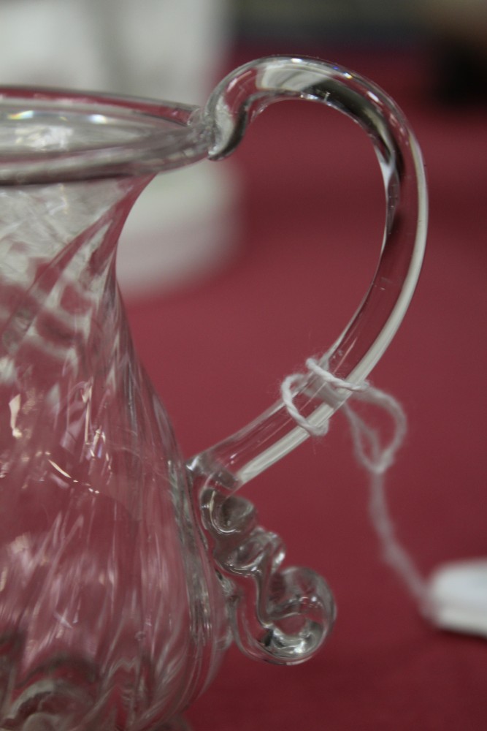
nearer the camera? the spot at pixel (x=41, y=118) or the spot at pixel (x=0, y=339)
the spot at pixel (x=0, y=339)

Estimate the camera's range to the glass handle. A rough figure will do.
16 cm

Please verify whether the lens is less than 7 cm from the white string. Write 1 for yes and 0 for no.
0

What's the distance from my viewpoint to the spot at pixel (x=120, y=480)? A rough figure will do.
16 cm

